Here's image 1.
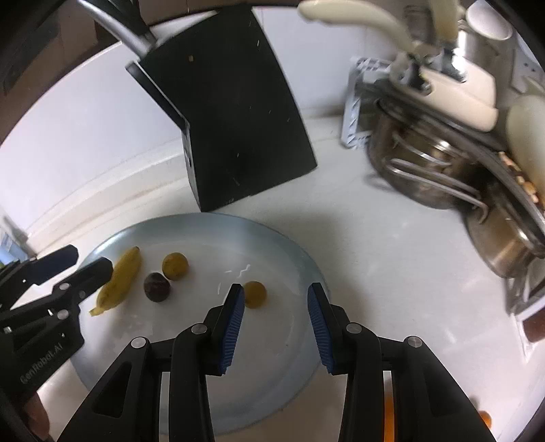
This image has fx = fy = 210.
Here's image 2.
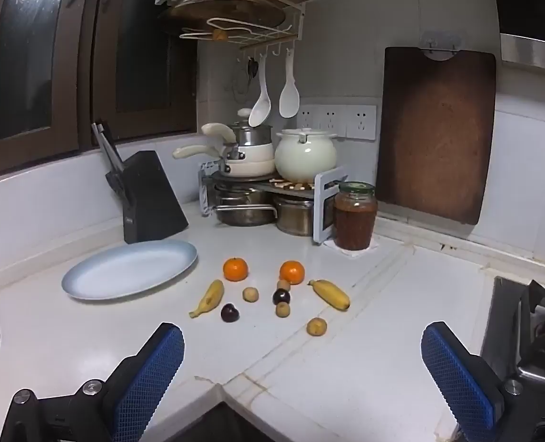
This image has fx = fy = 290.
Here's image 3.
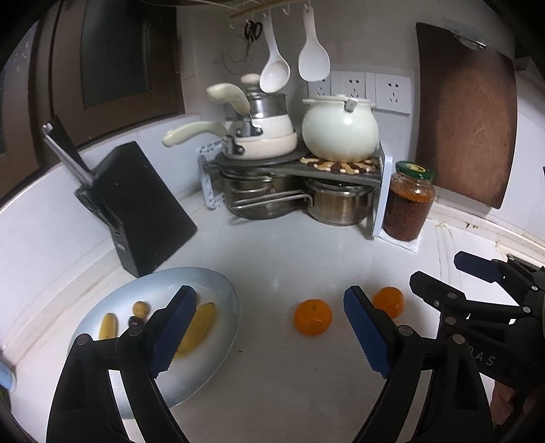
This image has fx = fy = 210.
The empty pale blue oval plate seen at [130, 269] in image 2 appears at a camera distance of 57.9 cm.
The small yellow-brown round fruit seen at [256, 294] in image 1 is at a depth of 16.5 cm.
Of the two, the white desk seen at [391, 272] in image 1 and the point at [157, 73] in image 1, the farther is the white desk seen at [391, 272] in image 1.
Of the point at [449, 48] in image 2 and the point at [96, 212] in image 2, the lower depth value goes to the point at [449, 48] in image 2.
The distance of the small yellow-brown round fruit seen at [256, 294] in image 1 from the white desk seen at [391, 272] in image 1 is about 13.9 cm.
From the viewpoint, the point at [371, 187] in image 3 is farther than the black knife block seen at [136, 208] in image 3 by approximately 8.1 cm.
